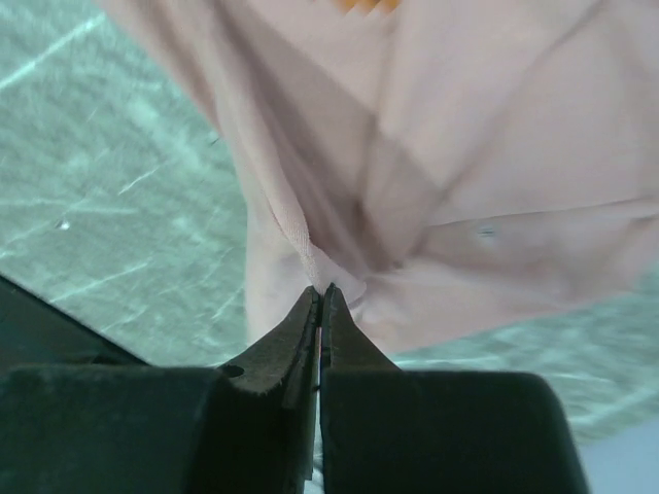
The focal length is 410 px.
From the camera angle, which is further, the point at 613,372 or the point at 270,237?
the point at 613,372

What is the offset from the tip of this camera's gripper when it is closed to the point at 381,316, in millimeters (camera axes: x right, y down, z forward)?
(35, 30, 124)

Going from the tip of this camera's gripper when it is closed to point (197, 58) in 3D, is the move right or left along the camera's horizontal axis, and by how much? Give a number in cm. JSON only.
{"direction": "left", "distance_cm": 6.2}

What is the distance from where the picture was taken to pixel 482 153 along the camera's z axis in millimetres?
212

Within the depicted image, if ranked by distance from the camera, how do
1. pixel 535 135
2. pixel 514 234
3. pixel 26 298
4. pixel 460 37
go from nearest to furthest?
pixel 460 37, pixel 535 135, pixel 514 234, pixel 26 298

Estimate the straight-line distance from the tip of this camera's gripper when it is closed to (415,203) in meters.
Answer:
0.099

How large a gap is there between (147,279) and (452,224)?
8.12 inches

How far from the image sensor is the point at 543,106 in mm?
201

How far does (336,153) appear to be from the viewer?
0.220 meters

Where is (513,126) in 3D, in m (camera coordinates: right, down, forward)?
(0.090, -0.061, 0.206)

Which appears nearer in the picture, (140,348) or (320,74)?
(320,74)

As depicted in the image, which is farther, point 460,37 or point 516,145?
point 516,145

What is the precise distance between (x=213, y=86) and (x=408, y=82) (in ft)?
0.314

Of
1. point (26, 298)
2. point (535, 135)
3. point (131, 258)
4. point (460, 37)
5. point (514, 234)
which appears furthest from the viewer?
point (26, 298)

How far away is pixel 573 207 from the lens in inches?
8.88

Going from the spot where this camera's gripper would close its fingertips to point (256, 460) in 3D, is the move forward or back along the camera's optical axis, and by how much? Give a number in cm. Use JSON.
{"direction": "back", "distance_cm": 9.9}

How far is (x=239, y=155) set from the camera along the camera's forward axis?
21.4 cm

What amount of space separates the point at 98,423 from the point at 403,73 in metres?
0.196

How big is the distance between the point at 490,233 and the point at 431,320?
7.5 cm

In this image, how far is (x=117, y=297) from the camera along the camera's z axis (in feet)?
0.951

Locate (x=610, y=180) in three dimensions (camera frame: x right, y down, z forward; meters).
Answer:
(0.148, -0.035, 0.217)

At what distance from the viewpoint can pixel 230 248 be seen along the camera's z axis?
262 mm

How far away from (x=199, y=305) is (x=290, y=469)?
0.775ft

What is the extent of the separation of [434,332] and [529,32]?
0.188 m

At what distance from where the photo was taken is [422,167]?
0.705 feet

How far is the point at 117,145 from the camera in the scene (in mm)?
230

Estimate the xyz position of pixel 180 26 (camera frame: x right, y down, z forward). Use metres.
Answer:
(-0.074, -0.103, 0.188)
